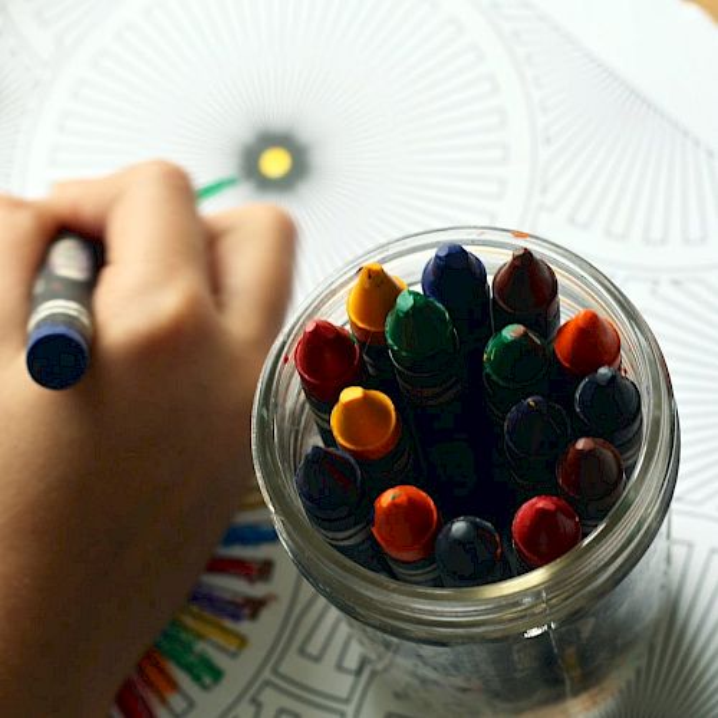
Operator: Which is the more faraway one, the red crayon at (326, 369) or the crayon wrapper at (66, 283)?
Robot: The crayon wrapper is the farther one.
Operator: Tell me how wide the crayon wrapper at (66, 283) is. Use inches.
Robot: roughly 0.4 in
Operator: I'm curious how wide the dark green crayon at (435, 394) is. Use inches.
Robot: Something like 0.3 in.
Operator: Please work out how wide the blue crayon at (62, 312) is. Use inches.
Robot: It measures about 0.4 in.
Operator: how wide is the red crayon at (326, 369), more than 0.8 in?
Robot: No
